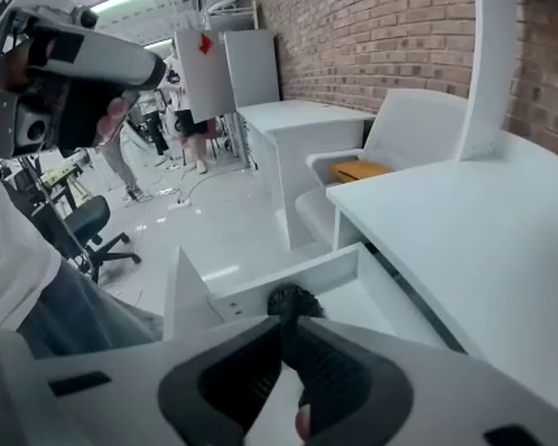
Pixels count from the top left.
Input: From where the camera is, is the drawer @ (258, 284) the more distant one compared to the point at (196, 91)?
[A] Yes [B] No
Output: B
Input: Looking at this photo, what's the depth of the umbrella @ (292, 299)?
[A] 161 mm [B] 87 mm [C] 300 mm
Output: C
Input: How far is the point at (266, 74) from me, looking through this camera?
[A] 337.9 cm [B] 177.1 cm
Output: B
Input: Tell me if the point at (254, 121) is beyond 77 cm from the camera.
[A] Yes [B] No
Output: A
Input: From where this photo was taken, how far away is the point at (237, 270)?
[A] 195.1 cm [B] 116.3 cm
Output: B
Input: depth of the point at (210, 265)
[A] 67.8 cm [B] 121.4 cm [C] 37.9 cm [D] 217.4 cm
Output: B
